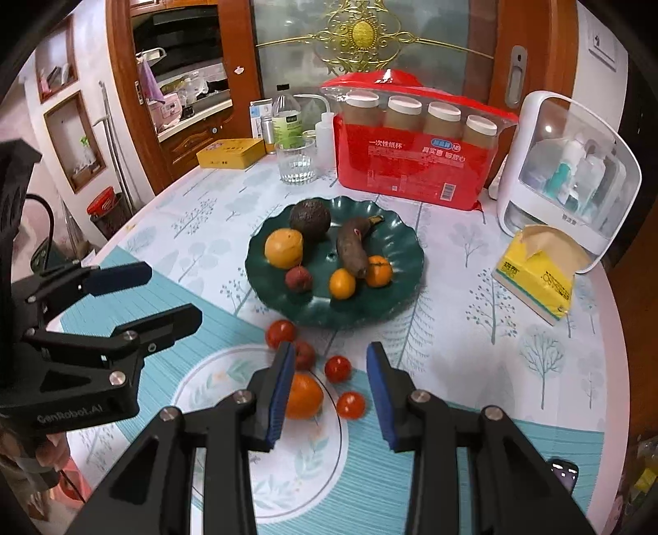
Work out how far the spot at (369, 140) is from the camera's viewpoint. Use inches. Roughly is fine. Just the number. 14
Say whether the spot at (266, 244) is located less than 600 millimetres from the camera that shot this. yes
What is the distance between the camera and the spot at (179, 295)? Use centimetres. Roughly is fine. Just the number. 32
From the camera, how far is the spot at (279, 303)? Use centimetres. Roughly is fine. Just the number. 29
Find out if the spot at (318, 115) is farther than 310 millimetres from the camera yes
